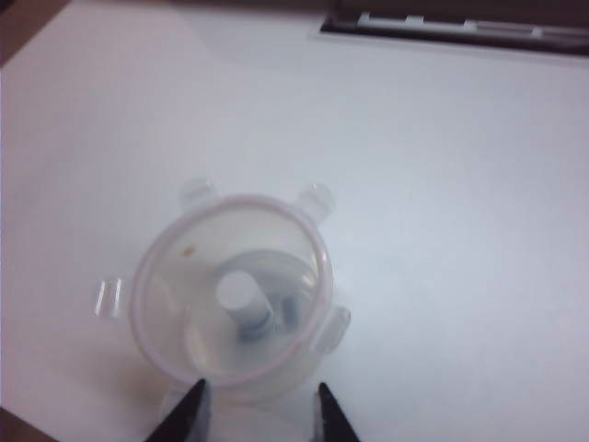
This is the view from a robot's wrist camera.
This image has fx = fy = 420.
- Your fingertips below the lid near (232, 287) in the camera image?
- Yes.
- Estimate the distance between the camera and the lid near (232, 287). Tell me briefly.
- It's roughly 32.3 cm from the lens.
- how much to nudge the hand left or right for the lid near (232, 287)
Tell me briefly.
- Something like 4.7 cm to the left.
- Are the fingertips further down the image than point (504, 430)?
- No.
